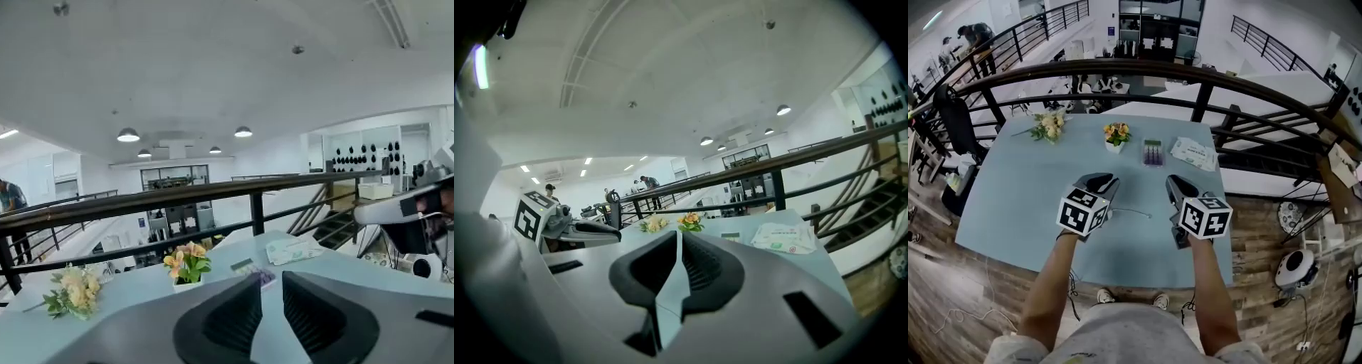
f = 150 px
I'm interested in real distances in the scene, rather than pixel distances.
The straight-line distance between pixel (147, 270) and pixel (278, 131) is 4.9 m.
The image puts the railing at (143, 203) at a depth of 0.6 m.
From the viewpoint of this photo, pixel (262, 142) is 5.4 m away.
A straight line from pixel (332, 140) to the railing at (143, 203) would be 5.4 m long.
